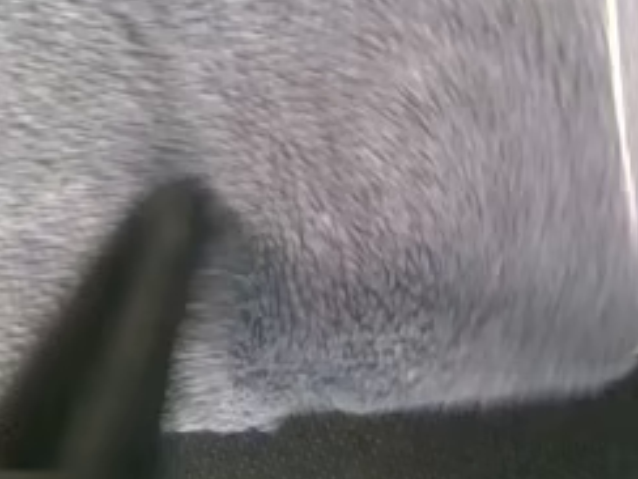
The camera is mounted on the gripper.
the surface at <495, 200> depth: 11.7 centimeters
depth to the surface at <487, 147>: 11.6 centimeters
camera-to-surface at <134, 155> distance: 12.4 centimeters
distance the surface at <495, 200> to the surface at <168, 6>: 5.2 centimeters
camera-to-surface at <403, 184> distance: 11.9 centimeters
